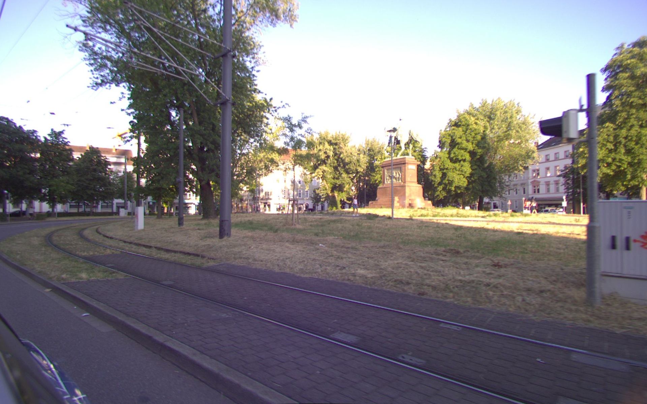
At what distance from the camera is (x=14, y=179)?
1668 inches

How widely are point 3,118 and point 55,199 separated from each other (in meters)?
12.0

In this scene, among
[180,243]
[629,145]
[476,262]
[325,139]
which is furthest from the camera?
[325,139]

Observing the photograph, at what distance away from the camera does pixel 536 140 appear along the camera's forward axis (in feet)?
188

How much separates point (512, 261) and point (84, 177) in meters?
65.6

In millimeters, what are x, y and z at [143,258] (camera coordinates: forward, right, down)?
(10290, -5362, 1710)

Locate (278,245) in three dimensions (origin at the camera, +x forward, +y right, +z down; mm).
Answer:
(10153, -1197, 1309)

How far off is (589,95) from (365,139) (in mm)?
72252

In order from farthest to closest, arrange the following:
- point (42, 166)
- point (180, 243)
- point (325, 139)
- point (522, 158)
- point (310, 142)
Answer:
1. point (325, 139)
2. point (522, 158)
3. point (42, 166)
4. point (310, 142)
5. point (180, 243)

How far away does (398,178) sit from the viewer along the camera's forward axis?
38.6 metres

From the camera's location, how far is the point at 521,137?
179 feet

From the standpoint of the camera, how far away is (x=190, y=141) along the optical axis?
27200 millimetres

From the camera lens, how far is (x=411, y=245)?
387 inches

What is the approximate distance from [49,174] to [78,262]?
50.1 m

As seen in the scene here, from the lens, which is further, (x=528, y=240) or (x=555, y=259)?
(x=528, y=240)

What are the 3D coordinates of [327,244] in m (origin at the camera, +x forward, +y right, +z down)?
(10.29, 0.27, 1.30)

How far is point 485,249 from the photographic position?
881 centimetres

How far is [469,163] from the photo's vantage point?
4968 cm

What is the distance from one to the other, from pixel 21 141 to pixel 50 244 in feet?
145

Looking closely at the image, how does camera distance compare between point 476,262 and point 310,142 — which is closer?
point 476,262

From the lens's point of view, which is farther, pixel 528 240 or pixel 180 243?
pixel 180 243

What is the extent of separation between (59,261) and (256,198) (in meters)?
34.9

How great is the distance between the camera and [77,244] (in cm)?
1430
